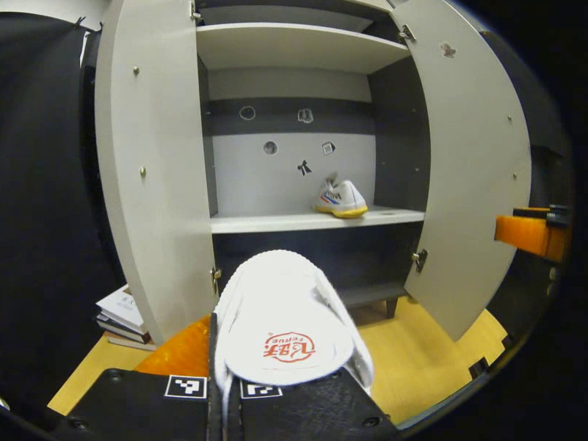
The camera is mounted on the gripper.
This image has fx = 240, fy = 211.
<question>How far is the point at 122,282 from me, looking through this camera? (Unit: metres) Just the number.</question>
<answer>0.840</answer>
<question>Say the depth of the point at 346,295. (Unit: metres) Just the number.</question>
<answer>0.495</answer>
<question>Depth order question: does the open shoe cabinet at 294,221 come after the point at 249,141 going away from the camera?</question>
<answer>No.</answer>
